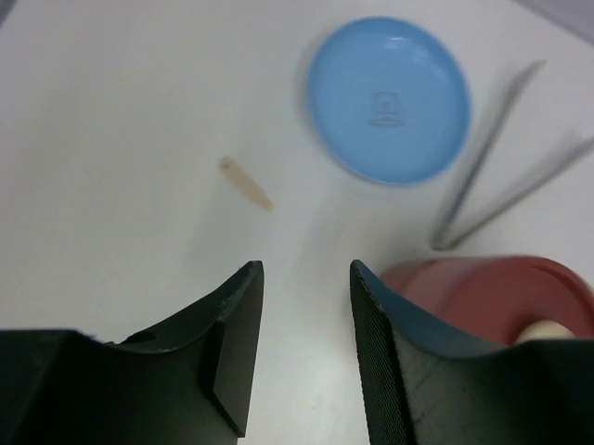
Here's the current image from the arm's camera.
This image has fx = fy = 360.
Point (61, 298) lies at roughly 34.4 cm from the camera.
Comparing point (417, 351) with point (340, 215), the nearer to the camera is point (417, 351).
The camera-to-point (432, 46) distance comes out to 44.1 cm.
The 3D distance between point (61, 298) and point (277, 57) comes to 34.3 cm.
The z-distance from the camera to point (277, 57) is 42.2 cm.
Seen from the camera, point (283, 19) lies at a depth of 43.0 cm.
